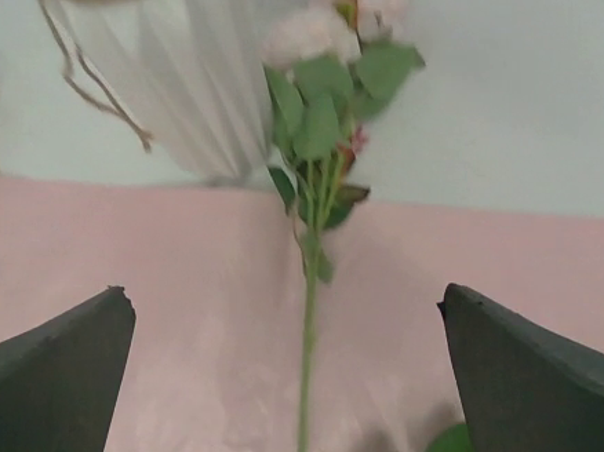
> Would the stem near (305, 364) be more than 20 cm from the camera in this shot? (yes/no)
yes
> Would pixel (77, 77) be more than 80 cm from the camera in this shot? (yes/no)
no
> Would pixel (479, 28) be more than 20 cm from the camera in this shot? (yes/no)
yes
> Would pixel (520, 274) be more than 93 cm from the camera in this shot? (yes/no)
no
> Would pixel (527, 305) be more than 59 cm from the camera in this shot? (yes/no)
no
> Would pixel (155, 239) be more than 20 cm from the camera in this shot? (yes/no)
yes
